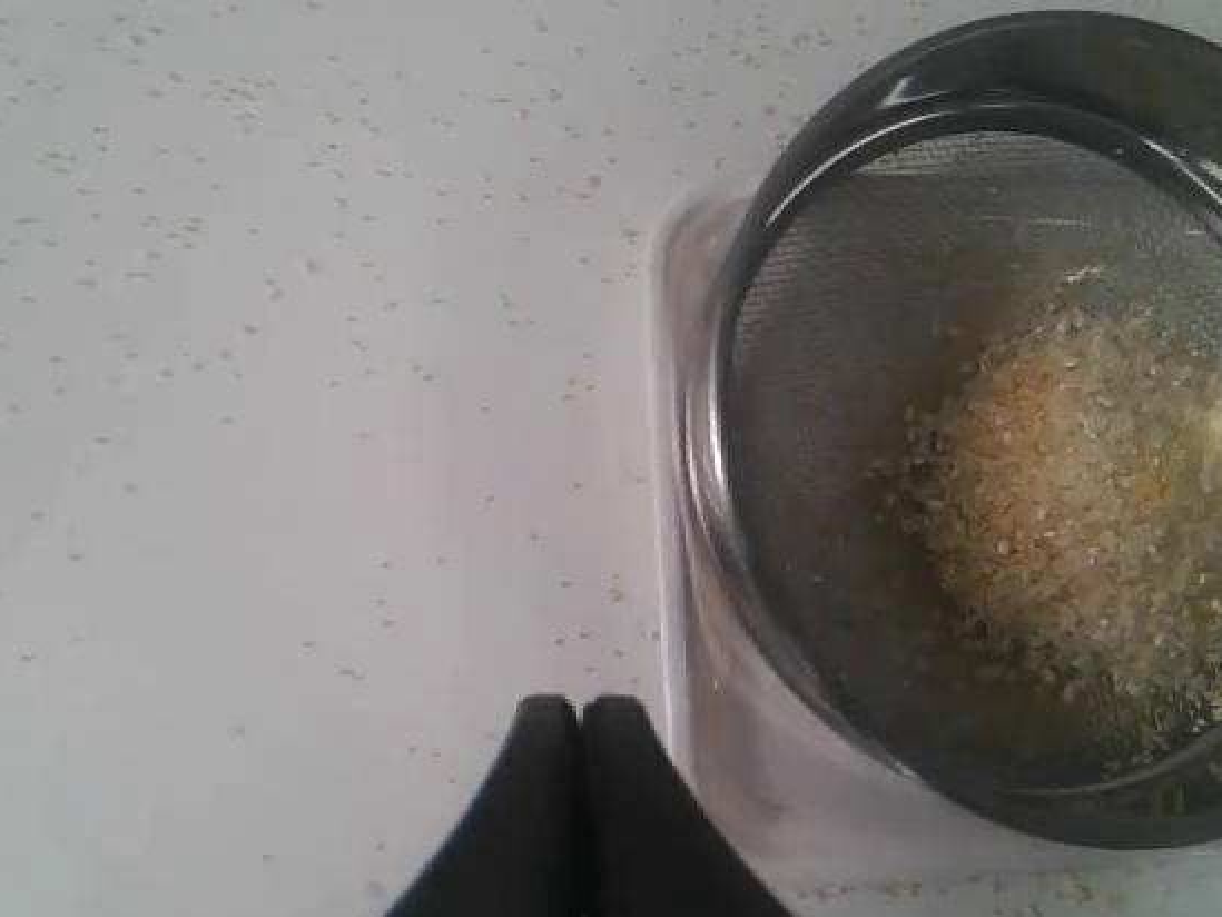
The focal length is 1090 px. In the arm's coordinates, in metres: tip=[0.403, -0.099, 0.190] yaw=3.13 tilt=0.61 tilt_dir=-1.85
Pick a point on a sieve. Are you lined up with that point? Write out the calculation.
Sieve: at (1027, 161)
Spot straight below the gripper: (444, 754)
Gap right in the image ≈ 0.167 m
Gap up in the image ≈ 0.174 m
Image right, in the arm's axes = (cos(yaw), sin(yaw)) = (cos(3.13), sin(3.13)) = (-1.000, 0.012)
Image up, in the arm's axes = (-sin(yaw), cos(yaw)) = (-0.012, -1.000)
Move = gap right × image right + gap up × image up = 0.167 × (-1.000, 0.012) + 0.174 × (-0.012, -1.000) = (-0.169, -0.172) m
Goal = tip + move = (0.403, -0.099) + (-0.169, -0.172) = (0.234, -0.271) m
Distance to move = √((-0.169)² + (-0.172)²) = 0.241 m
Lined up (within 0.02 m)? 0.241 ≥ 0.02, so no
